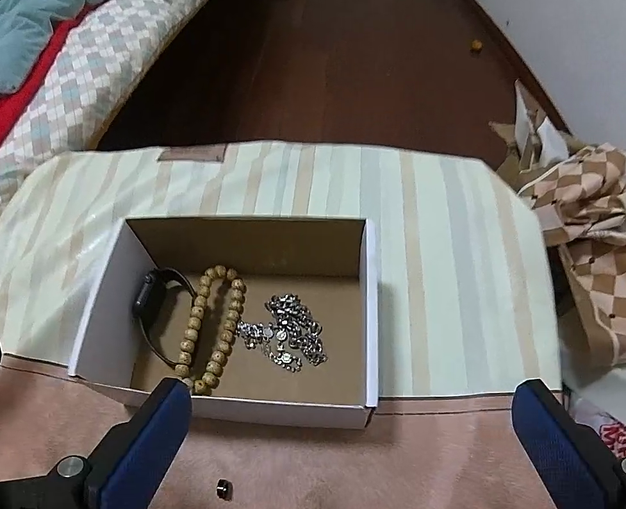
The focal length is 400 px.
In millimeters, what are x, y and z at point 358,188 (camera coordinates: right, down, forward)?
(41, -59, 353)

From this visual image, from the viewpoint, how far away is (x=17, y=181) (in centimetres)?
40.7

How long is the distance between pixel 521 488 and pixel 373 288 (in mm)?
173

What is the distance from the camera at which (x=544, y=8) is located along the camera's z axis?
3.218ft

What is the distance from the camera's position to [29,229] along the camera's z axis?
0.356 meters

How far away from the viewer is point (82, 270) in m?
0.317

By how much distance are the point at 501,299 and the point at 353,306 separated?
0.384 feet

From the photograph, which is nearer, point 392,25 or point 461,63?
point 461,63

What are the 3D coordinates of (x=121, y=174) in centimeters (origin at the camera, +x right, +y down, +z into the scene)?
(-20.8, -8.7, 38.7)

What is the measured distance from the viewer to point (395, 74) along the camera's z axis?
126.9cm

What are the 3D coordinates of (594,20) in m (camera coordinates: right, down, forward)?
(0.741, -0.655, 0.730)

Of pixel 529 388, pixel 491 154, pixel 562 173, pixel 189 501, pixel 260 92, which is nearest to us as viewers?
pixel 529 388

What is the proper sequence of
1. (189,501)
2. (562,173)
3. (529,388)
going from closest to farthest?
(529,388) < (189,501) < (562,173)

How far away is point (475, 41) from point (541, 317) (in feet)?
5.042

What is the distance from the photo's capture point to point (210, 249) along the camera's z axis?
0.931ft

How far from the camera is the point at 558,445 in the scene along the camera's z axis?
0.233 feet

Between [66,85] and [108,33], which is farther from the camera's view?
[108,33]

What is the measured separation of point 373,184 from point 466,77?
1185mm

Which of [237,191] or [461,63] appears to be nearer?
[237,191]

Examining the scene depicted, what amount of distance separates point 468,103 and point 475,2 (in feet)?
3.030

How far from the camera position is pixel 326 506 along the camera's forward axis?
21.2 centimetres

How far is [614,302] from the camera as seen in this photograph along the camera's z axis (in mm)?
515

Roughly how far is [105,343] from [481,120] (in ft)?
3.965
